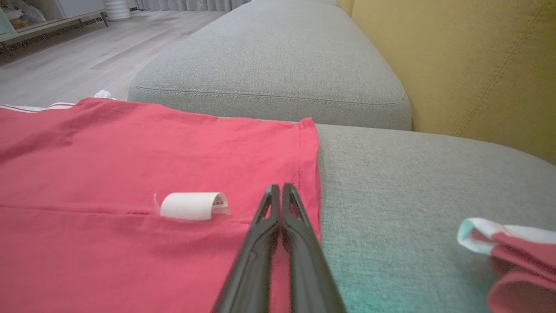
The curled white label at (191, 205): how wide in centimeters?
1.4 cm
Which has the larger depth value, the curled white label at (191, 205) or the garment at (108, 151)?
The garment
